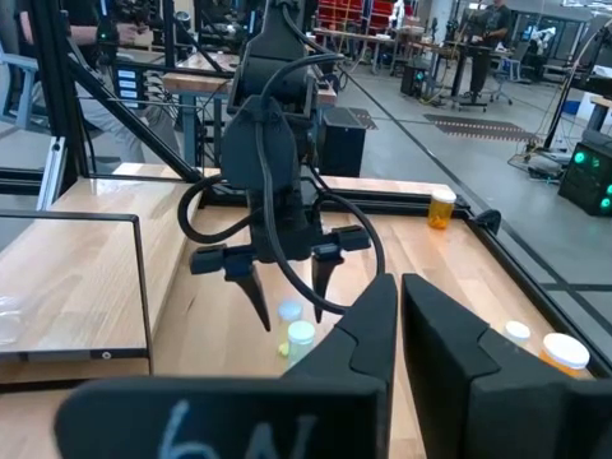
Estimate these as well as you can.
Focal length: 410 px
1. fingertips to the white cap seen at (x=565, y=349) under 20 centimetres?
no
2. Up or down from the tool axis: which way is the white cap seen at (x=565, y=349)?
down
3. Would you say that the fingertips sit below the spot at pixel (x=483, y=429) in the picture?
no
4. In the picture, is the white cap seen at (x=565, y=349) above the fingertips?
no
